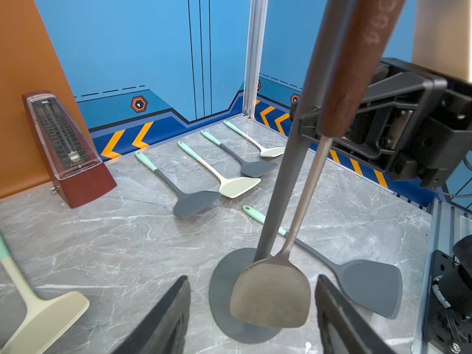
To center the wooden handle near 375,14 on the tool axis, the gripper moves 47 mm right and 105 mm up.
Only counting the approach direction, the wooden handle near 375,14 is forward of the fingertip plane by 32 mm.
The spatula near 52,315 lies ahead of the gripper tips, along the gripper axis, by 100 mm.
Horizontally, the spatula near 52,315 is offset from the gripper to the left.
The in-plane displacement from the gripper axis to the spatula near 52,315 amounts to 281 mm left and 201 mm down.
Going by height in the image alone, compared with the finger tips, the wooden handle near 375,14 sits higher.
